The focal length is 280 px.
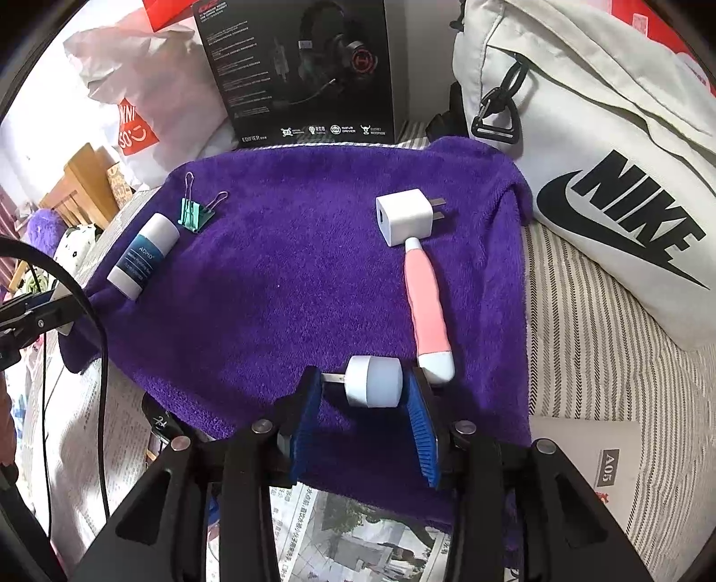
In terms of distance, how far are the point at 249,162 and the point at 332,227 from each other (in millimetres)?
119

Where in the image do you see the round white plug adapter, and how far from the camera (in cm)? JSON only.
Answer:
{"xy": [374, 382], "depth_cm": 10.9}

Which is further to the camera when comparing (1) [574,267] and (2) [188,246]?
(2) [188,246]

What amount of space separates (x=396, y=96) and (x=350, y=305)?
227 millimetres

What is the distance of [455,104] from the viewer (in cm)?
24.2

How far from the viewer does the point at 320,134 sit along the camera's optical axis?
26.9 cm

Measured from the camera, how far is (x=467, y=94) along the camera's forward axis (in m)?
0.152

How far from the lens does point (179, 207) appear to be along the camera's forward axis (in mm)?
229

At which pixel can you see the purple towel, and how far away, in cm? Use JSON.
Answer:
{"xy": [290, 277], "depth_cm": 17.0}

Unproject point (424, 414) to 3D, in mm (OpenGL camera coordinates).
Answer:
(20, -37, -86)

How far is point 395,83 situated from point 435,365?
0.262 metres

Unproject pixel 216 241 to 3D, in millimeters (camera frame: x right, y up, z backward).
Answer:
(-122, 52, -200)

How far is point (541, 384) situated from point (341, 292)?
0.125m

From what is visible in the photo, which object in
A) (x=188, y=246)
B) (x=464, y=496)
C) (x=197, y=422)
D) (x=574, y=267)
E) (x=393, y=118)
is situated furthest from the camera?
(x=393, y=118)

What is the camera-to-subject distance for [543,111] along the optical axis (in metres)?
0.107

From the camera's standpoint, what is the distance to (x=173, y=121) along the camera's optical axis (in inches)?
8.49

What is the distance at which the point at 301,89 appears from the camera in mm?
219

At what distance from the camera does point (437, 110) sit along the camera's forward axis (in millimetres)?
277

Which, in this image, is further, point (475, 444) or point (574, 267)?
point (574, 267)
